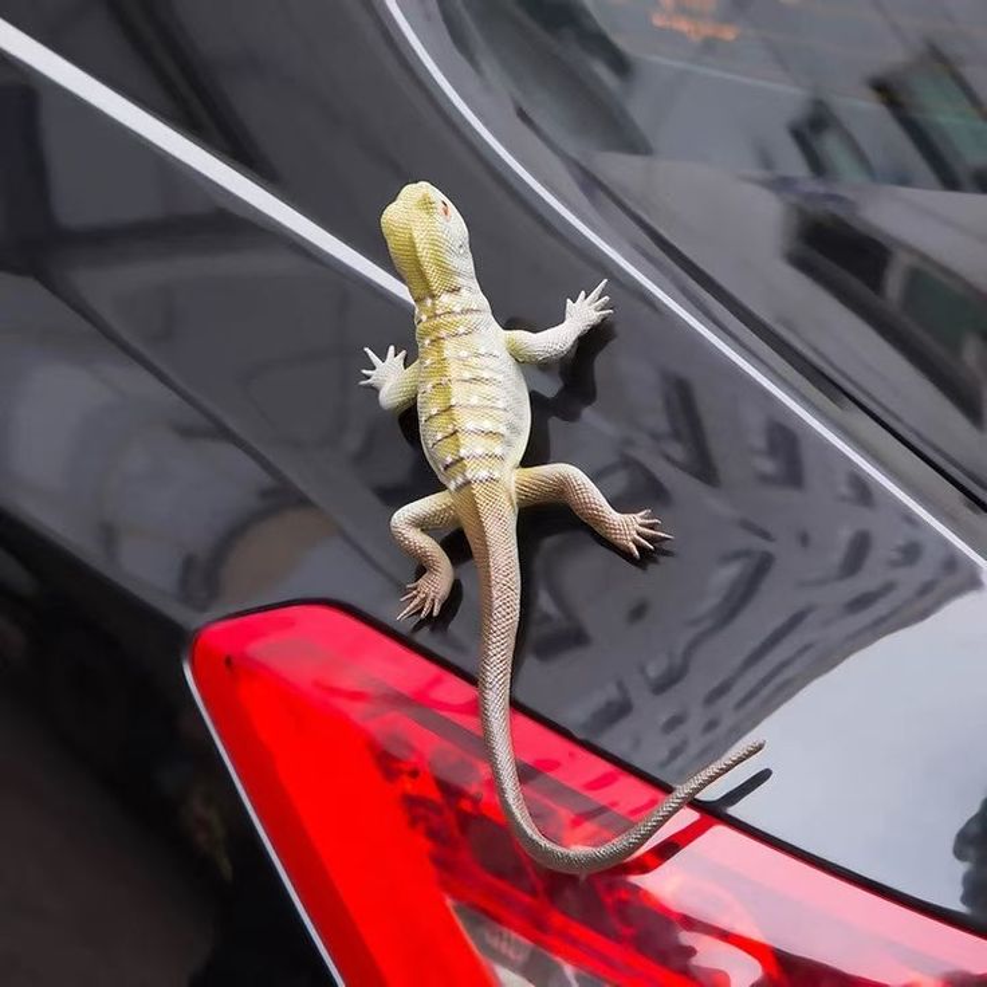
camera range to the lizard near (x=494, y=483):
57.5 centimeters
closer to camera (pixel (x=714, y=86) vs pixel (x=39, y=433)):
pixel (x=39, y=433)
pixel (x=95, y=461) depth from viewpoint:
54.1 centimeters
